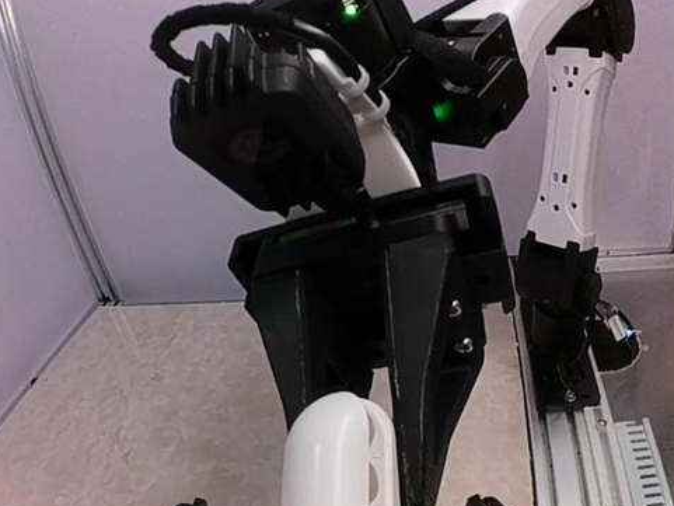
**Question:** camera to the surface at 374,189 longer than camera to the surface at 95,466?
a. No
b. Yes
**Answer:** a

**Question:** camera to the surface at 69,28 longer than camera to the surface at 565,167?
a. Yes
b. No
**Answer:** a

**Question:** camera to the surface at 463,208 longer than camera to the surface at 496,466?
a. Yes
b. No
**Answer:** b

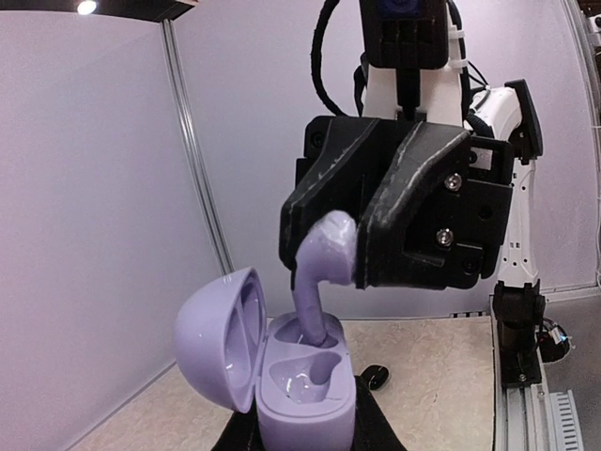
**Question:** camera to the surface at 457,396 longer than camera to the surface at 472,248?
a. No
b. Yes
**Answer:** b

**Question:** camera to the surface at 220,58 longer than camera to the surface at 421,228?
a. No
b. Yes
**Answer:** b

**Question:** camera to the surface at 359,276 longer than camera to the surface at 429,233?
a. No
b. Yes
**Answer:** a

